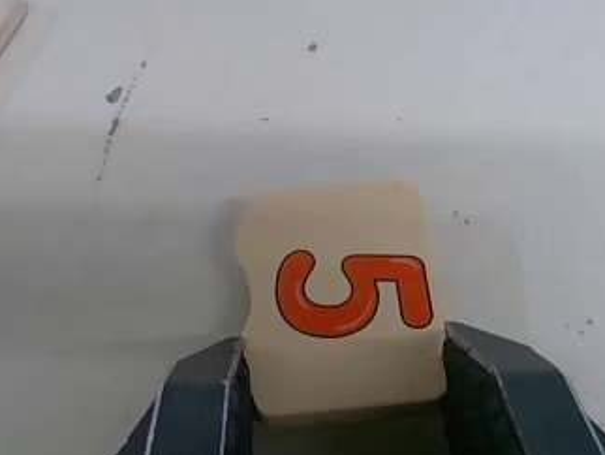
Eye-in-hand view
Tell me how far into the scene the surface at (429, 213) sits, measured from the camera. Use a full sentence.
Measured from the camera, the surface at (429, 213) is 4.7 inches away.
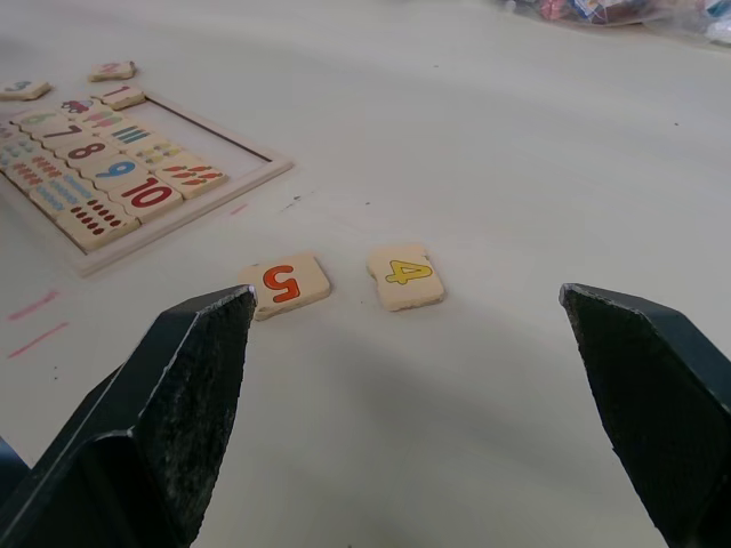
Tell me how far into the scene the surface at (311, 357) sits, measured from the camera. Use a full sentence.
Measured from the camera, the surface at (311, 357) is 6.5 inches away.
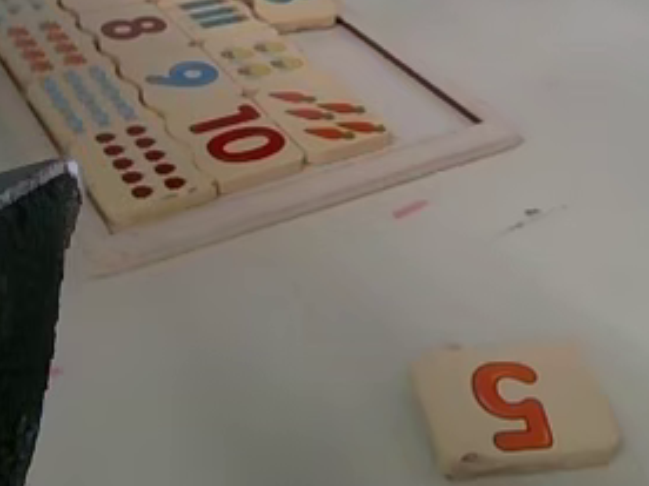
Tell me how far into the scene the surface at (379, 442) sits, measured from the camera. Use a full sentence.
Measured from the camera, the surface at (379, 442) is 6.9 inches away.
